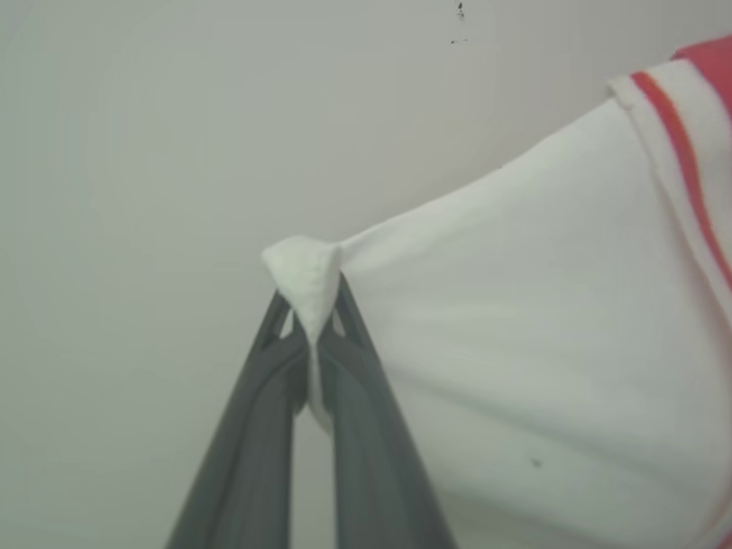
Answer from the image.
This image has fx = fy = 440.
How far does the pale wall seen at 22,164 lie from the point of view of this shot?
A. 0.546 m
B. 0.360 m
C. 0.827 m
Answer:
B. 0.360 m
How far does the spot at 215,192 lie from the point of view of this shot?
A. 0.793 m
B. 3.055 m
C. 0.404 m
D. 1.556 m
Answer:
C. 0.404 m
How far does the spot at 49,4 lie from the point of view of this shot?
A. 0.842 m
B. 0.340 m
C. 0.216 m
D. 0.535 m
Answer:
B. 0.340 m
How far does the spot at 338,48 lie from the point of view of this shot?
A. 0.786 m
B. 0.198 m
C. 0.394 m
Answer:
C. 0.394 m
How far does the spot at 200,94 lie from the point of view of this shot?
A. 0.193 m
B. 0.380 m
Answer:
B. 0.380 m
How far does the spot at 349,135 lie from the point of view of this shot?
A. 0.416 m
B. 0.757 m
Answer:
A. 0.416 m
